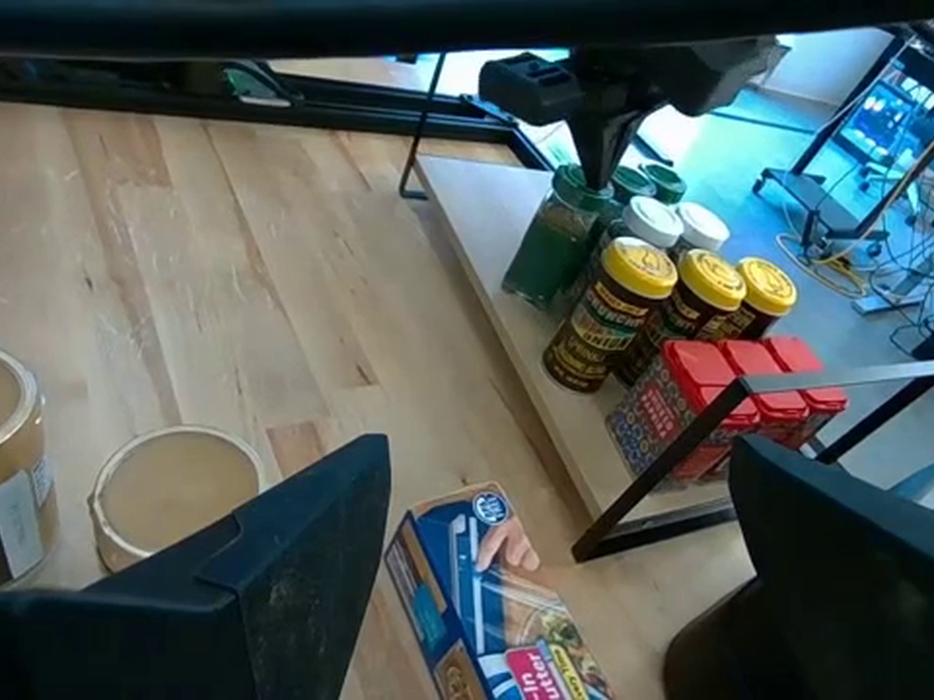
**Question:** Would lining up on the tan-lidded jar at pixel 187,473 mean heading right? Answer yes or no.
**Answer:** No

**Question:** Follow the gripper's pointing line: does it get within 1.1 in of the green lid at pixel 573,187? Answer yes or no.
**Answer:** No

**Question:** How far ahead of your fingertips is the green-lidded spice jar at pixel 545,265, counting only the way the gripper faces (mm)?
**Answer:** 395 mm

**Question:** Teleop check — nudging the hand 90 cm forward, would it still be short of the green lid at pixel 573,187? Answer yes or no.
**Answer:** No

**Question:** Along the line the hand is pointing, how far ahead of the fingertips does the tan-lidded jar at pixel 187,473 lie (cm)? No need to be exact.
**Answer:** 12 cm

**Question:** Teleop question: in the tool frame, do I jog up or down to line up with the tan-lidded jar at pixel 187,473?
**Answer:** Down

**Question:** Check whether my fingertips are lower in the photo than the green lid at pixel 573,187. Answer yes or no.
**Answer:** Yes

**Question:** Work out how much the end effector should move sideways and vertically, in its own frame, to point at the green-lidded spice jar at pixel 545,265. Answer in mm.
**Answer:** 21 mm right, 54 mm down

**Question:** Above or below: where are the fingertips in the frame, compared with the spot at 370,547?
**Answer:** Above

